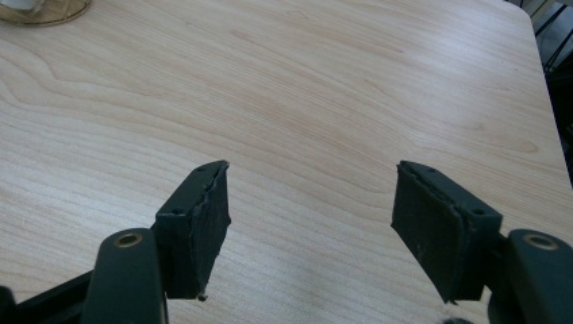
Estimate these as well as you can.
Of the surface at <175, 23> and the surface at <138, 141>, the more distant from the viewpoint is the surface at <175, 23>.
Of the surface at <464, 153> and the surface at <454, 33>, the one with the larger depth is the surface at <454, 33>.
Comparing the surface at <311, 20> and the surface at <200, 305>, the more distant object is the surface at <311, 20>.
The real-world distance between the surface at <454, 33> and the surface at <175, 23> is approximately 0.27 m.
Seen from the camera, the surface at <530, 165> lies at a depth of 0.21 m.
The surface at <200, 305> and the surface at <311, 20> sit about 0.25 m from each other.
